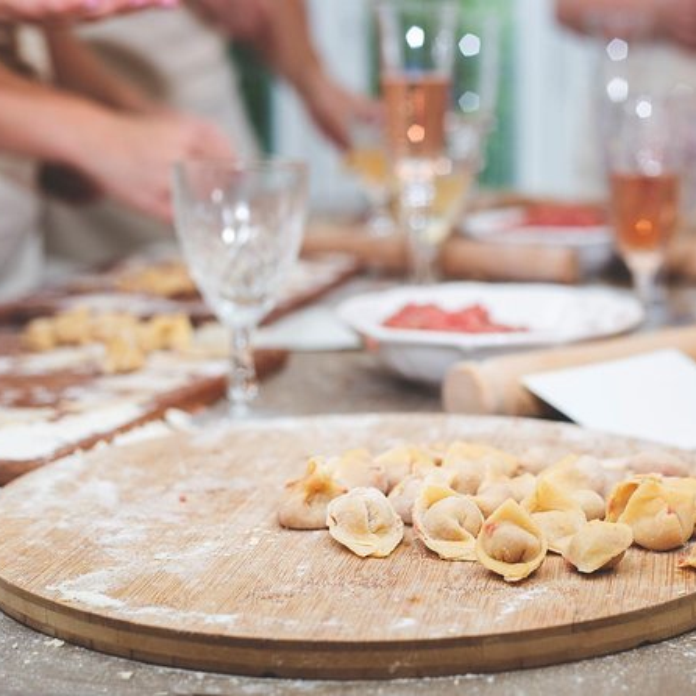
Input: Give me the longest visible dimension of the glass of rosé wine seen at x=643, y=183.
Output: 0.17m or so.
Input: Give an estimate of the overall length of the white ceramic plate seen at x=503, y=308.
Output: I'd put the white ceramic plate seen at x=503, y=308 at 0.21m.
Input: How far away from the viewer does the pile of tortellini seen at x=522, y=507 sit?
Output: Roughly 1.00m.
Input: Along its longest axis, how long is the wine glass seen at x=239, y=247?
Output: It comes to about 0.17m.
